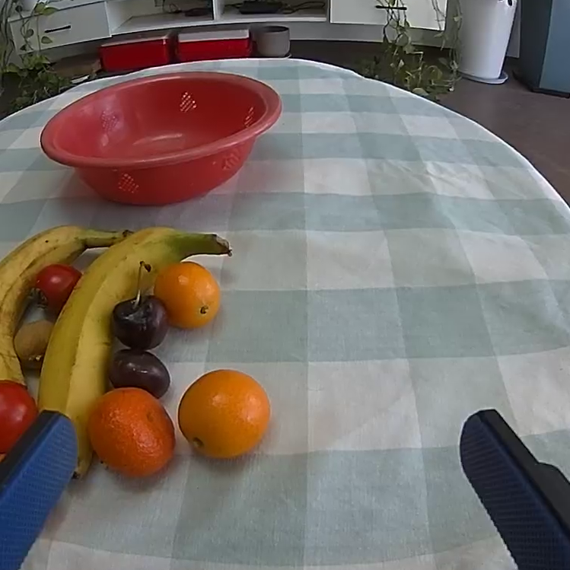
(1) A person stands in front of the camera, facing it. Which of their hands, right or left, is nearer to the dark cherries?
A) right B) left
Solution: A
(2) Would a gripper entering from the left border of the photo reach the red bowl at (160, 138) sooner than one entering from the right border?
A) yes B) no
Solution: A
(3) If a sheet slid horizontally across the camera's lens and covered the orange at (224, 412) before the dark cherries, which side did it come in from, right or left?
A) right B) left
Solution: A
